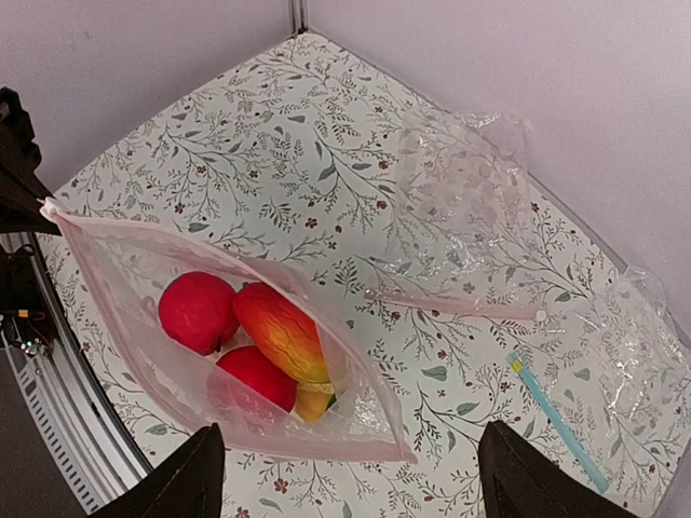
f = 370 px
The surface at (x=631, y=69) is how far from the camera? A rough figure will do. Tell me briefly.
That's 0.33 meters.

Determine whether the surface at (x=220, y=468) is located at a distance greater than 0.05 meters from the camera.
yes

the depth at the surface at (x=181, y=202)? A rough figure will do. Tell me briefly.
Estimated at 0.52 meters.

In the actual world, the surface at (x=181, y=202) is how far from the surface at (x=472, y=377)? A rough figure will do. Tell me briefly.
The distance is about 0.48 meters.

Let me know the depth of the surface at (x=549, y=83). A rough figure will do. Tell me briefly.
About 0.44 meters.

